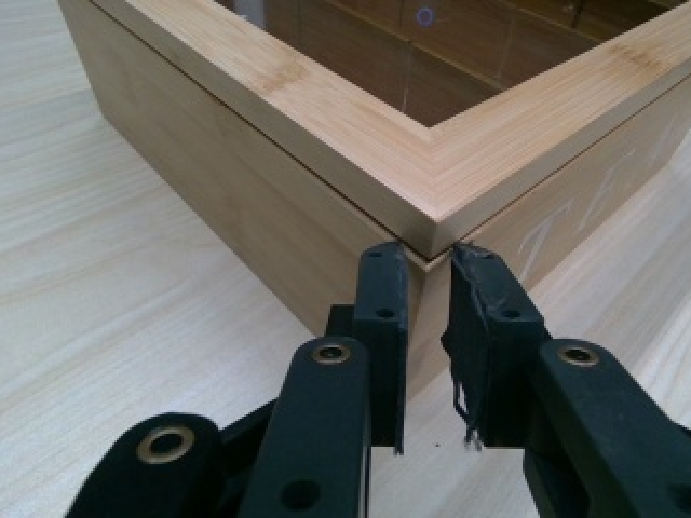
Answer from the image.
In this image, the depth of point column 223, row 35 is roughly 14.1 centimeters.
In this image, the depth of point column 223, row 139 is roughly 15.4 centimeters.
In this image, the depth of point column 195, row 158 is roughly 18.7 centimeters.
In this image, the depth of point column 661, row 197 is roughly 23.7 centimeters.
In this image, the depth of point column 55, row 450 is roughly 15.0 centimeters.
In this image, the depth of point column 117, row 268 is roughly 19.8 centimeters.
